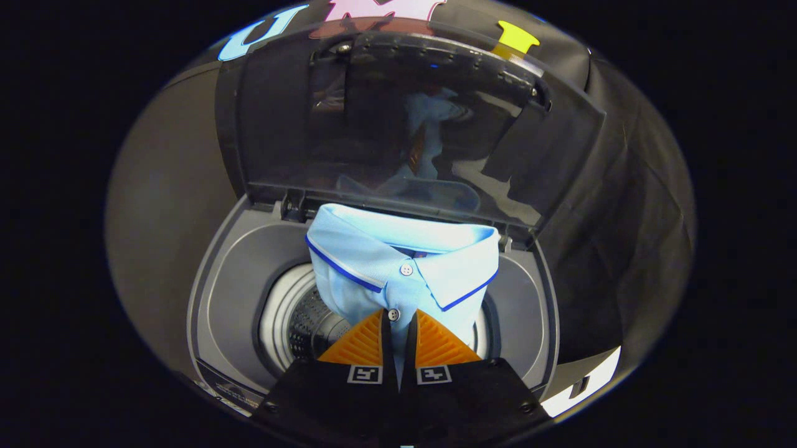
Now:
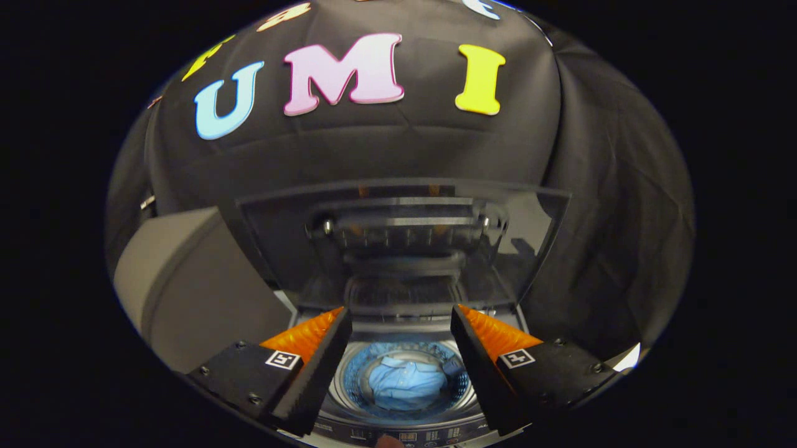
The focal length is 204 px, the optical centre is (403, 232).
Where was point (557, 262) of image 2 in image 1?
[549, 233]
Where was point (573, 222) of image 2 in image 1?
[573, 196]
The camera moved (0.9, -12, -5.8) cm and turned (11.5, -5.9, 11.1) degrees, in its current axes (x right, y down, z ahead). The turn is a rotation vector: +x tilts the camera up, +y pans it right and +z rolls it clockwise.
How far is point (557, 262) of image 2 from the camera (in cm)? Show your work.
Same point in image 1: (549, 233)
Lens distortion: too large to triangulate
Estimated depth ≈ 60.8 cm
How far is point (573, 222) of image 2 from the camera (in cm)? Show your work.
Same point in image 1: (573, 196)
Lens distortion: too large to triangulate
Estimated depth ≈ 54.1 cm
